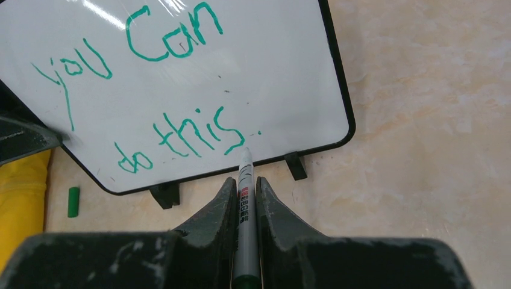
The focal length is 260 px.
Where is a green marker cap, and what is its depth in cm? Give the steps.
Location: (73, 198)
Opposite edges: (72, 217), (74, 187)
Size in pixels = sqrt((74 - 72)**2 + (217 - 187)**2) = 30 px
Actual size ~ 4.3 cm
Distance from the camera = focal length * actual size / size in pixels = 260 * 4.3 / 30 = 37.3 cm
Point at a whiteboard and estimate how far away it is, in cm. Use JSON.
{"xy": [169, 82], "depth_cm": 22.2}
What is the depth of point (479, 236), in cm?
20.9
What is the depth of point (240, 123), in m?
0.236
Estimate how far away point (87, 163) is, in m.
0.296
